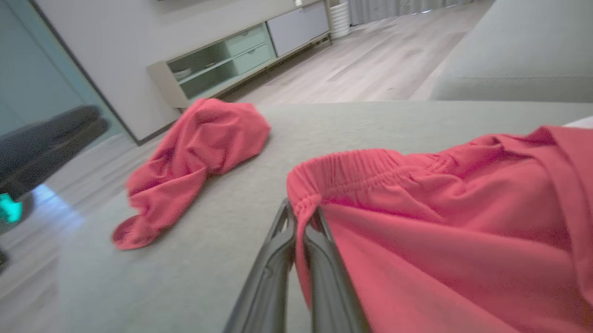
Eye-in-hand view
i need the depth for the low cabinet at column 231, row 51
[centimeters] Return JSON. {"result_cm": 190.5}
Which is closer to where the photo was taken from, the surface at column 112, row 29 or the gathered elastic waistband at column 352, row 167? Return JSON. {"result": "gathered elastic waistband at column 352, row 167"}
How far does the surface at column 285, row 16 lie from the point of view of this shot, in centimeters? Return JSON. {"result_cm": 215.8}
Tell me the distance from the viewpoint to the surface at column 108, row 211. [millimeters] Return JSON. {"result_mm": 351}
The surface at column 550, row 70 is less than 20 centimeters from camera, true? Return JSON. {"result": false}
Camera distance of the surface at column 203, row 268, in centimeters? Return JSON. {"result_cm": 18.9}
